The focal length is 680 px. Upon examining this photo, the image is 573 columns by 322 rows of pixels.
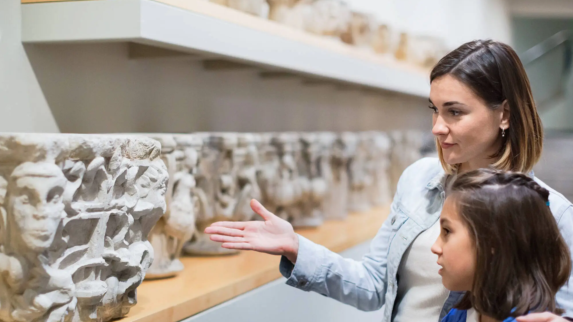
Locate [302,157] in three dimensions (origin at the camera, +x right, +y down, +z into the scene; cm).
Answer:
(8, -2, 348)

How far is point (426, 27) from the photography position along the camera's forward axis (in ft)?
23.7

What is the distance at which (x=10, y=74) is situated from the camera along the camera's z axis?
2122 millimetres

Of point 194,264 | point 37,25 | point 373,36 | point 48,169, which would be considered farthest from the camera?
point 373,36

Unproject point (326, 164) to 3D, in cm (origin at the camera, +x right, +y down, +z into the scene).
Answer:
(22, 2, 367)

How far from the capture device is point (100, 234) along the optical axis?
5.43ft

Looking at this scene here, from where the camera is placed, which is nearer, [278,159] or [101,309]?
[101,309]

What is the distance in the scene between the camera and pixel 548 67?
45.1ft

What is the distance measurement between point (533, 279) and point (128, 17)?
1322 mm

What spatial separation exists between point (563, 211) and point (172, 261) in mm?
1346

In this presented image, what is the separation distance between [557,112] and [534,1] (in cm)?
542

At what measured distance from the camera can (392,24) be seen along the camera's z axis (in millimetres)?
6148

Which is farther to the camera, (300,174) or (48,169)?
(300,174)

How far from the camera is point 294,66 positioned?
2.96 meters

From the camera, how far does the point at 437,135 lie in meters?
1.57

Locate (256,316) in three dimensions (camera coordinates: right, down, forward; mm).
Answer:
(-100, 525, 2266)

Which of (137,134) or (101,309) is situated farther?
(137,134)

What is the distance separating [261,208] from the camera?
1588 millimetres

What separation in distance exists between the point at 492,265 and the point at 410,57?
14.4ft

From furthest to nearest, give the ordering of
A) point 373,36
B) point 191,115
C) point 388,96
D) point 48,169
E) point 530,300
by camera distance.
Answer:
point 388,96
point 373,36
point 191,115
point 48,169
point 530,300

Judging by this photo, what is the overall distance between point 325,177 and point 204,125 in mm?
784

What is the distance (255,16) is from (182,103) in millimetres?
510

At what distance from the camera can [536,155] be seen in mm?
1550
